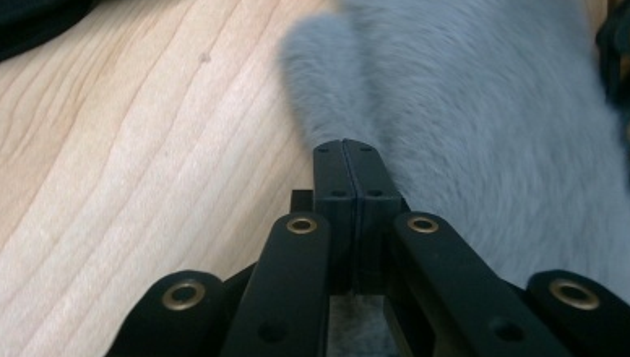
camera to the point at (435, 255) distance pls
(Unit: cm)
around 6.4 centimetres
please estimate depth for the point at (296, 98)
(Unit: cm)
around 12.8 centimetres
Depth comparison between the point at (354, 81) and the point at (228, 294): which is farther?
the point at (354, 81)
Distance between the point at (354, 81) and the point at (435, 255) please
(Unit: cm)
around 7.9 centimetres
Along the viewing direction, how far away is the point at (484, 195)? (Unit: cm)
around 10.9 centimetres
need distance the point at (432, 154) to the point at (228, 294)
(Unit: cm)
around 7.8 centimetres
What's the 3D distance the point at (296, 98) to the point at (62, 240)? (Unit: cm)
around 9.0 centimetres
